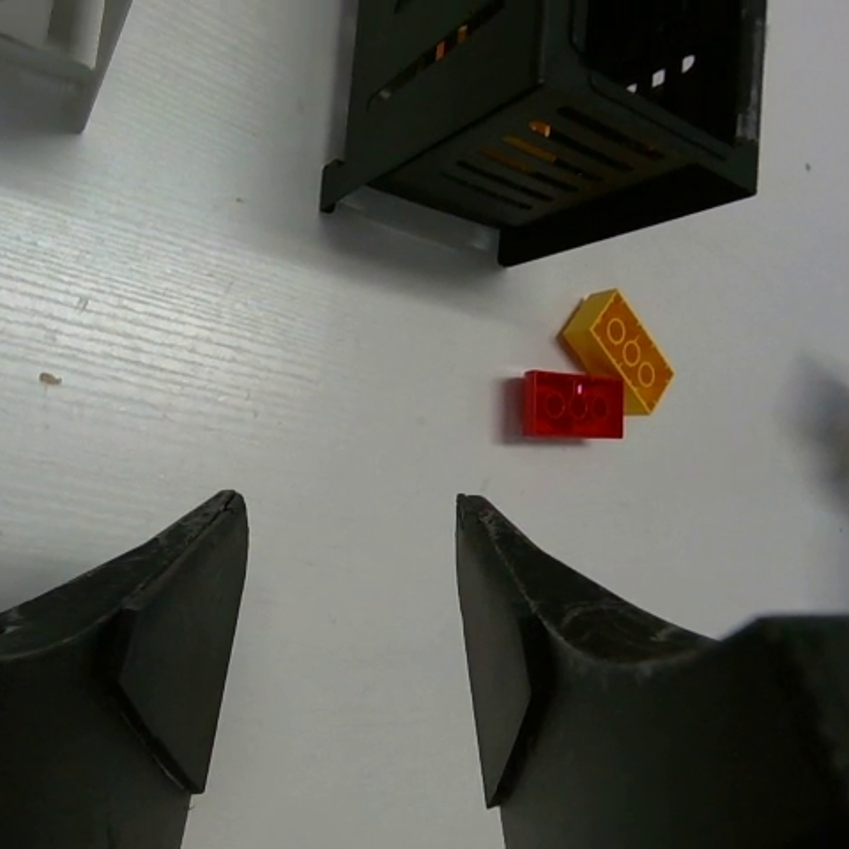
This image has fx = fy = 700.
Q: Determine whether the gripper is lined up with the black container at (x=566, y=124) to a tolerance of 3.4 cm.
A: nope
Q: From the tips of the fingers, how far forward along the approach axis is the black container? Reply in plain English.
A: 13.2 cm along the approach axis.
